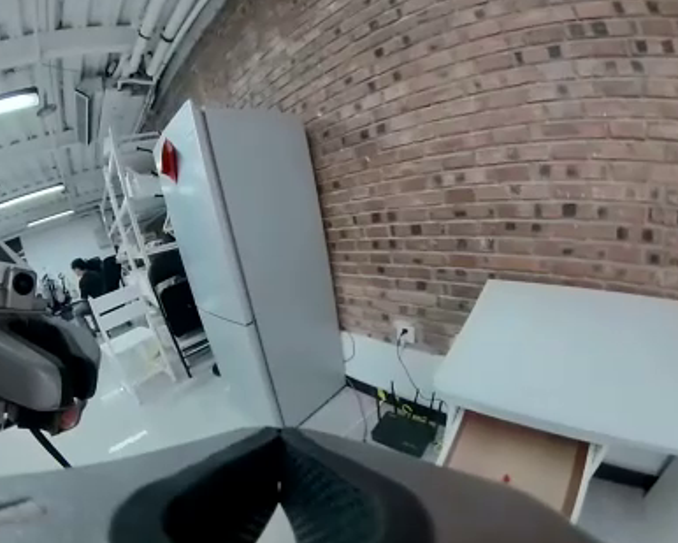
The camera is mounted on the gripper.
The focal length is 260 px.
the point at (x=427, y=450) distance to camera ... 41.7 in
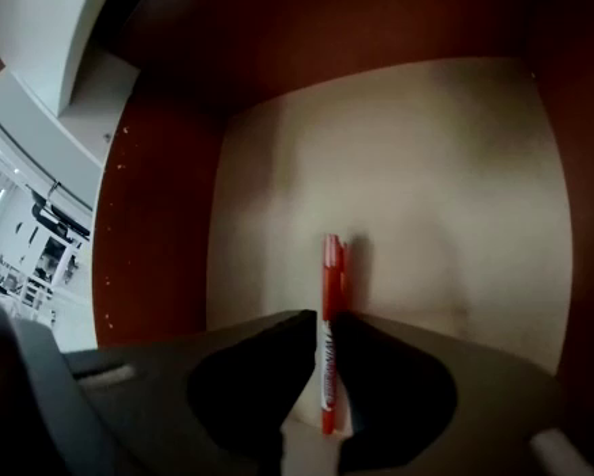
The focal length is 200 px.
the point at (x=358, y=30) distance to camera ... 3.5 in
